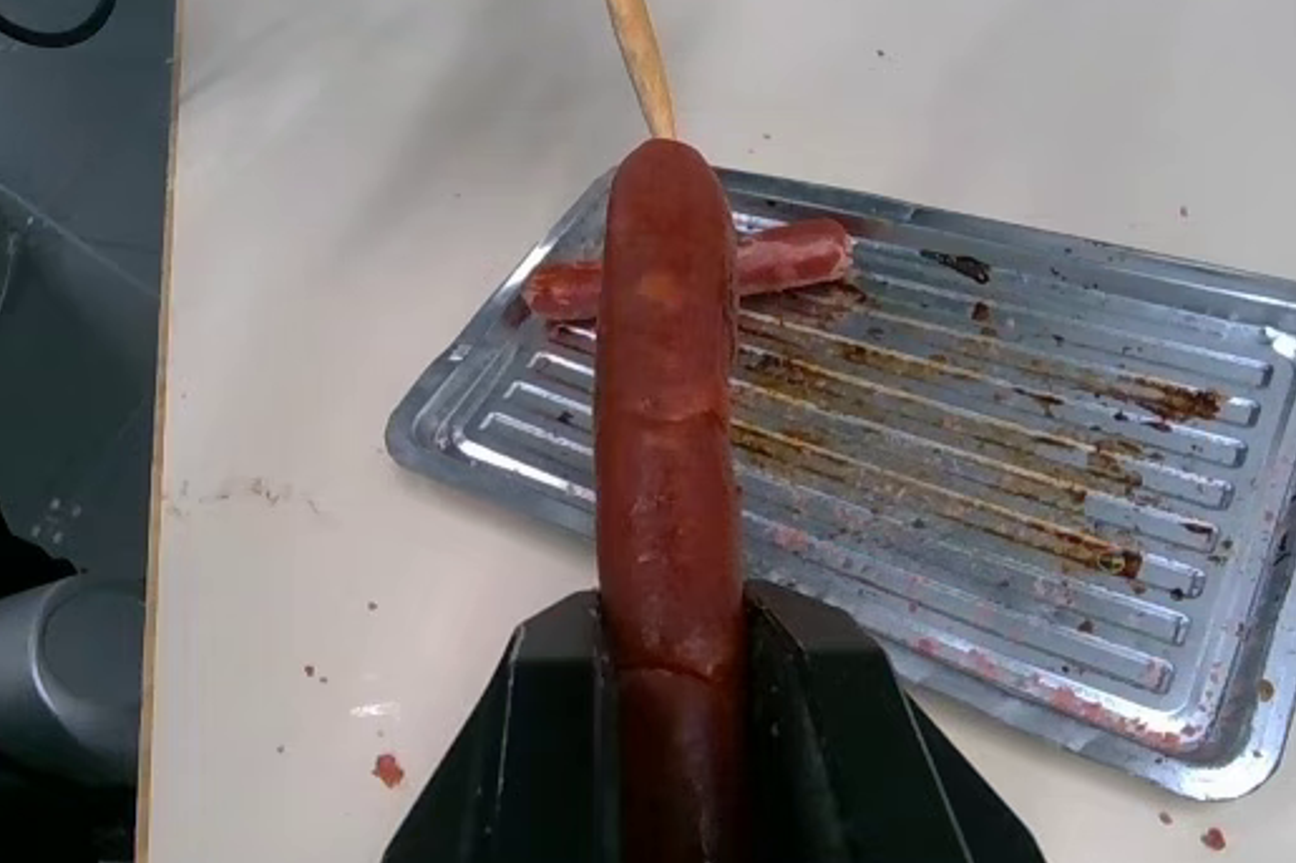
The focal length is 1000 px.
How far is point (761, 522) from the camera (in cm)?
25.1
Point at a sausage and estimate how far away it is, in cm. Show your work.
Pixel: (668, 315)
Endpoints: (601, 578), (742, 571)
Size in the image = sqrt((742 - 601)^2 + (578 - 571)^2) = 141 px
True size ≈ 1.3 cm
Distance = focal length * true size / size in the image = 1000 * 1.3 / 141 = 9.2 cm
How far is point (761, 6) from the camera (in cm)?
36.0
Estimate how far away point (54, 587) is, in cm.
40.4
